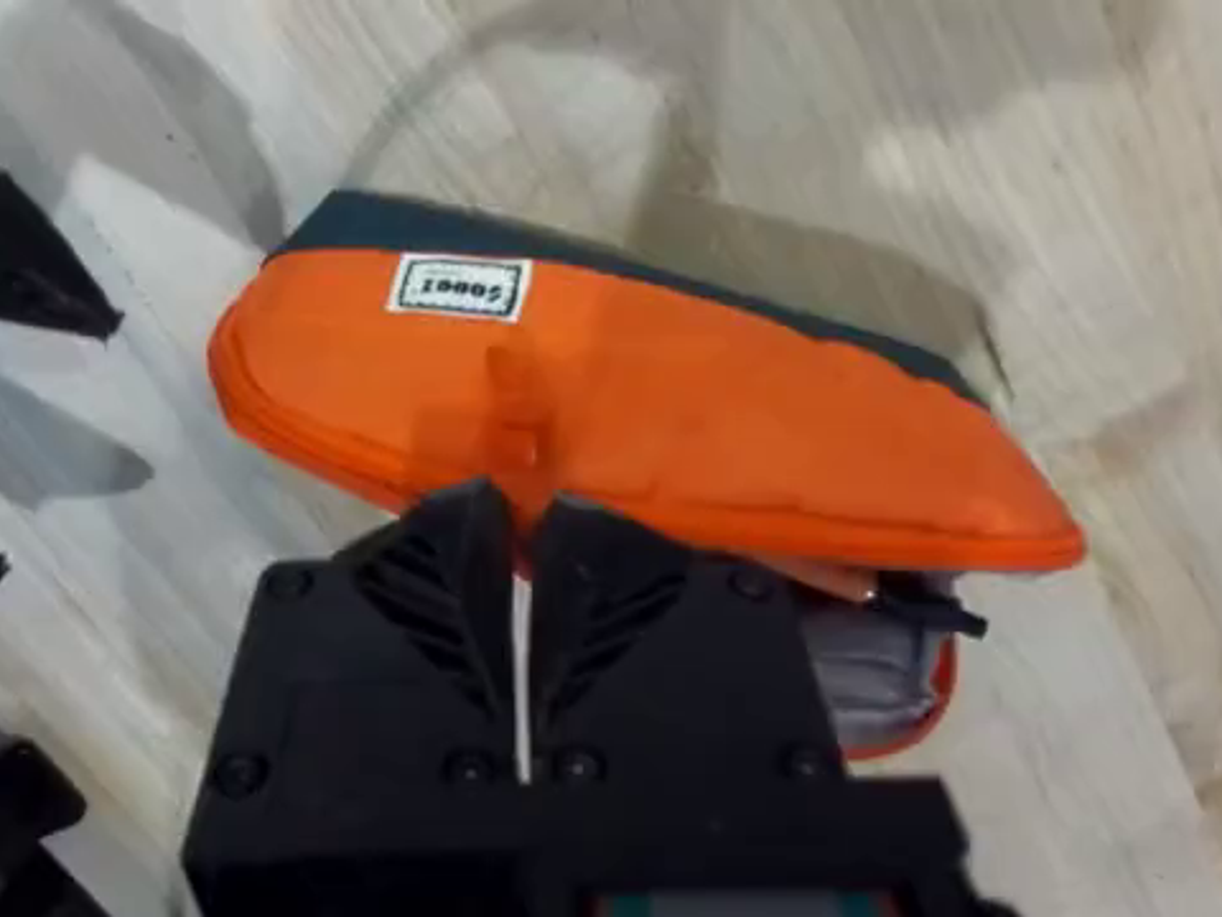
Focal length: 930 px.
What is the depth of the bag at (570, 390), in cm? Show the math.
True size ≈ 22.1 cm
Edge pixels: (223, 317), (1055, 492)
Size in the image = √((1055 − 223)² + (492 − 317)²) = 850 px
Distance = focal length × true size / size in the image = 930 × 22.1 / 850 = 24.2 cm
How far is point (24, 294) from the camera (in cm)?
19.6
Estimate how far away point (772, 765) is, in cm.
10.7
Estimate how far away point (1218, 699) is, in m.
0.32
